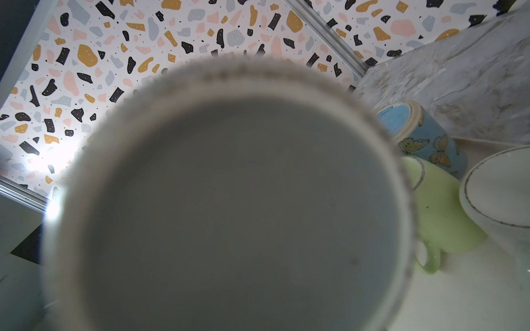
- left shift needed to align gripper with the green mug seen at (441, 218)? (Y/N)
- N
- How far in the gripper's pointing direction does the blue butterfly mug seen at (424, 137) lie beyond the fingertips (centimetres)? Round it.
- 16 cm
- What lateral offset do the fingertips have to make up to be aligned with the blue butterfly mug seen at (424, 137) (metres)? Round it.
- 0.20 m to the right
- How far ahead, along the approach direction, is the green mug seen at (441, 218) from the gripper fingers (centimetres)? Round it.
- 9 cm
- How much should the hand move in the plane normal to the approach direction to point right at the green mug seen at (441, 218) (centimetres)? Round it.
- 19 cm to the right, then 5 cm down
